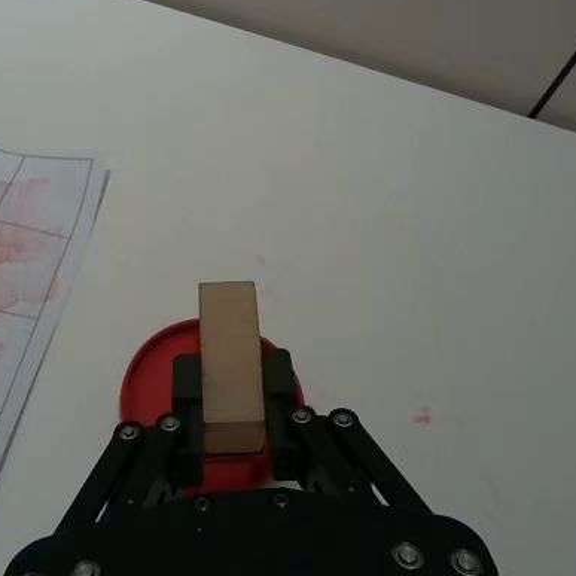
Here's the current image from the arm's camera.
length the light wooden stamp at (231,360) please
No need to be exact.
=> 2 inches
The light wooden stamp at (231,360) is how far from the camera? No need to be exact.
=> 7 inches
